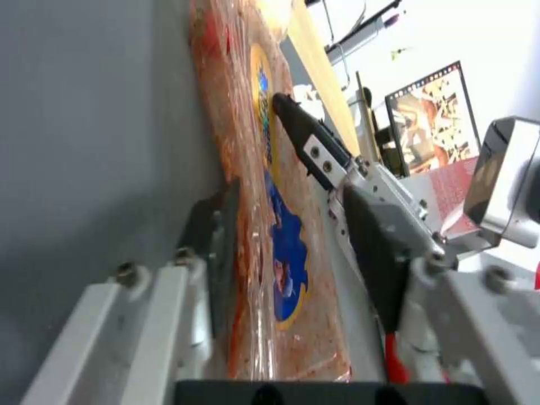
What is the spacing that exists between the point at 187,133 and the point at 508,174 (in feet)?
0.519

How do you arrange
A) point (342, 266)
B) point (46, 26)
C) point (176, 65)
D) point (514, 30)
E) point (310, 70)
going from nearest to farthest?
point (46, 26) < point (176, 65) < point (342, 266) < point (310, 70) < point (514, 30)

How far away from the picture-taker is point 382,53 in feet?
10.497

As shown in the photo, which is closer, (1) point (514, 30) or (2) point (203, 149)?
(2) point (203, 149)

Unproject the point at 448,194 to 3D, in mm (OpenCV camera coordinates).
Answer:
(265, -13, 401)

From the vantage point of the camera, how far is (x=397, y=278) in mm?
85

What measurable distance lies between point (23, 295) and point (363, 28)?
353.8 centimetres

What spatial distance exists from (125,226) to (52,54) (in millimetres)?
54

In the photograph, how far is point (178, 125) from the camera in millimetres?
151

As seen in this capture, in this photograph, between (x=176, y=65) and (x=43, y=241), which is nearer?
(x=43, y=241)

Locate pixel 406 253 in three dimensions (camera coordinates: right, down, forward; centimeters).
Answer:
(4.3, 1.1, 8.6)

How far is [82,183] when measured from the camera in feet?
0.327

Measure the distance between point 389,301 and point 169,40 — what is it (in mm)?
156

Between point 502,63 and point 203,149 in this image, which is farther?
point 502,63

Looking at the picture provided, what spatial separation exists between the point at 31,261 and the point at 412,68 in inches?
153.02

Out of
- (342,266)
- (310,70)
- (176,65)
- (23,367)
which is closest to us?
(23,367)

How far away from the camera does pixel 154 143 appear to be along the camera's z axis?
13.4 centimetres

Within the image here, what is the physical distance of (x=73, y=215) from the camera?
0.095m

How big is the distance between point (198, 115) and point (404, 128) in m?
1.426

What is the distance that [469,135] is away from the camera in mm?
1325

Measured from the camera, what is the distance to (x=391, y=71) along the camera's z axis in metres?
3.312

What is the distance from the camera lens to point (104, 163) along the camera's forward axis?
109mm

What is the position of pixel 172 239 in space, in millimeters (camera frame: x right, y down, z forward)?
(-46, 12, 130)
